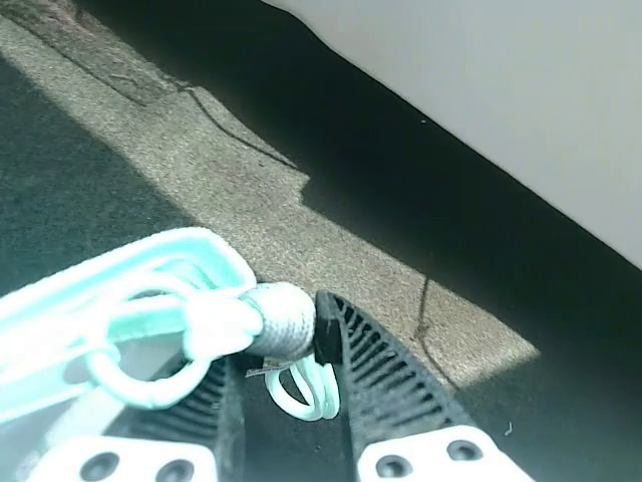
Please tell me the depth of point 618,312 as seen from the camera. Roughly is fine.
257 mm
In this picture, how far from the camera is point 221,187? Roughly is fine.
245 mm
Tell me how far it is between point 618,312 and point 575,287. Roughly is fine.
28 mm
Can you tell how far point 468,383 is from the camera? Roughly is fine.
238 mm
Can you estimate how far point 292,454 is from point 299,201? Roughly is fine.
128 mm
